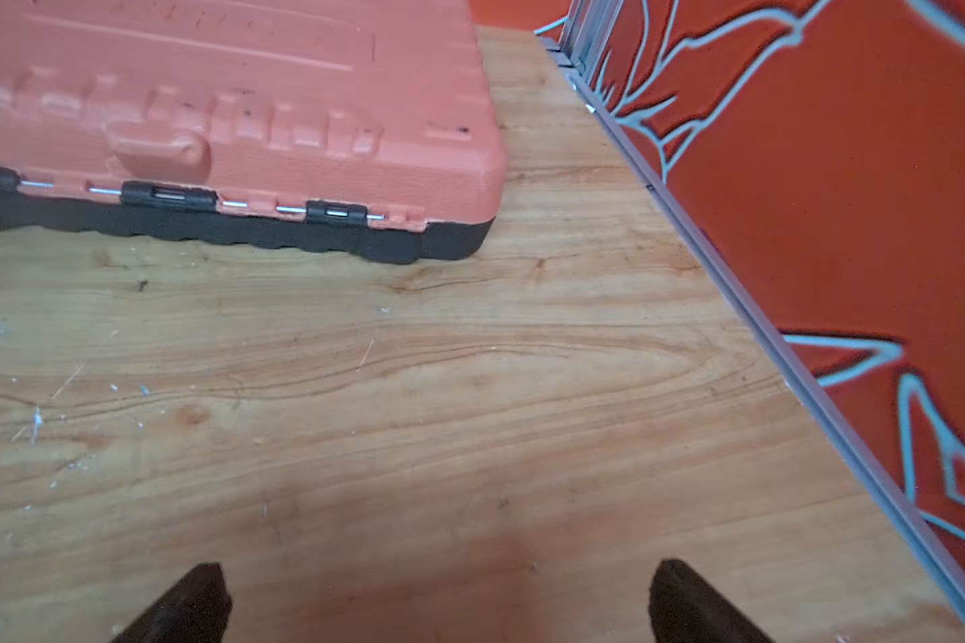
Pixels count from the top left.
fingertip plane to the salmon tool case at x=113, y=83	13 cm
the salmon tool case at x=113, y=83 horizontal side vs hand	left
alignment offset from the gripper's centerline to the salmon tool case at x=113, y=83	left by 12 cm, then up by 9 cm
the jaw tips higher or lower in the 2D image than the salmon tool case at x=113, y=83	lower
